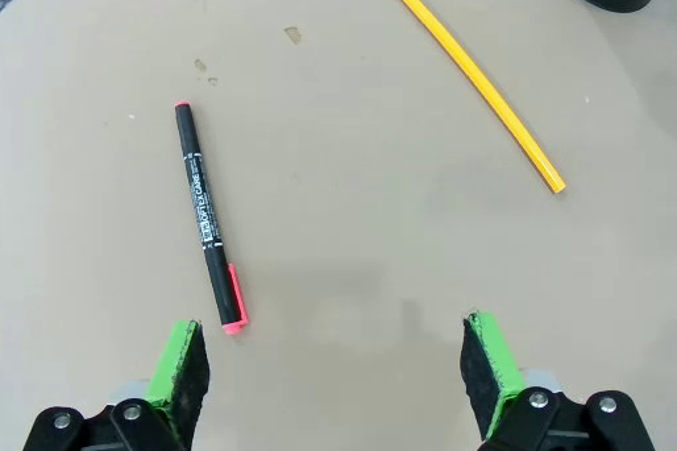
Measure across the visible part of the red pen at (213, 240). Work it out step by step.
Real span: about 13.2 cm
Edges: (178, 103), (237, 331)
Span in the image = sqrt((237 - 178)^2 + (331 - 103)^2) = 236 px
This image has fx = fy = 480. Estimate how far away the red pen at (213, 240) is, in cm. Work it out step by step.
Distance = focal length * real span / span in the image = 480 * 13.2 / 236 = 26.8 cm
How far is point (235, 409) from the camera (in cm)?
24.8
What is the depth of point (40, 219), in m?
0.28
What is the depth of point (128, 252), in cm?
26.8
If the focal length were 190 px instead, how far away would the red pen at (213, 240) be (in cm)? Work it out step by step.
Distance = focal length * real span / span in the image = 190 * 13.2 / 236 = 10.6 cm
